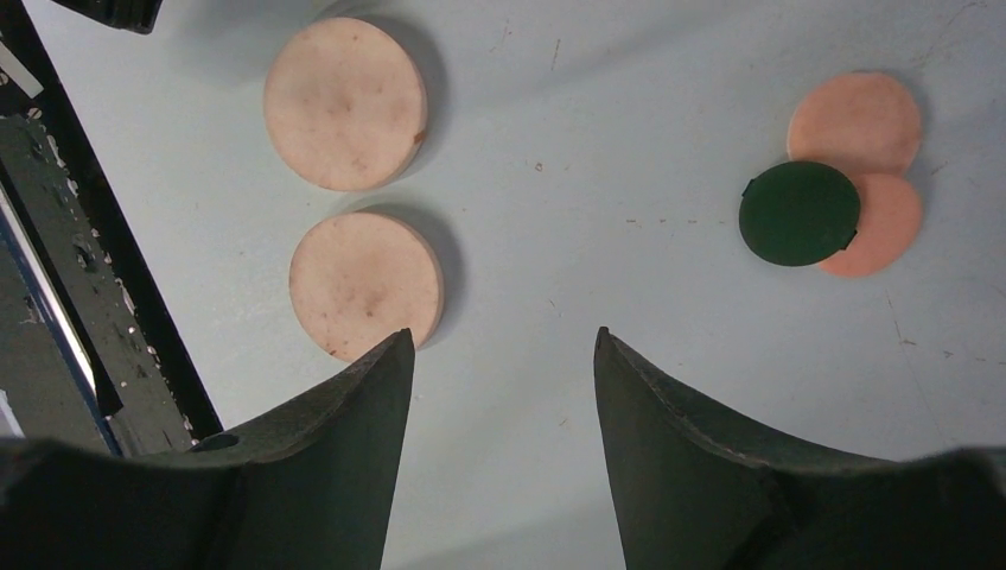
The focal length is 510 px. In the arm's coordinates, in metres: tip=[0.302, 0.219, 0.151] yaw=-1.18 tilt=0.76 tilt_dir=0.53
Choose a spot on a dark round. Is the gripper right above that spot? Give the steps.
Dark round: pixel (801, 198)
Where the gripper would land: (535, 281)
Gap right in the picture ≈ 0.128 m
Gap up in the picture ≈ 0.046 m
Picture right, in the arm's axes = (cos(yaw), sin(yaw)) = (cos(-1.18), sin(-1.18)) = (0.381, -0.925)
Picture up, in the arm's axes = (-sin(yaw), cos(yaw)) = (0.925, 0.381)
Move = gap right × picture right + gap up × picture up = 0.128 × (0.381, -0.925) + 0.046 × (0.925, 0.381) = (0.091, -0.101) m
New position = tip + move = (0.302, 0.219) + (0.091, -0.101) = (0.393, 0.118) m
Distance to move = √(0.091² + (-0.101)²) = 0.136 m
Lined up (within 0.02 m)? 0.136 ≥ 0.02, so no
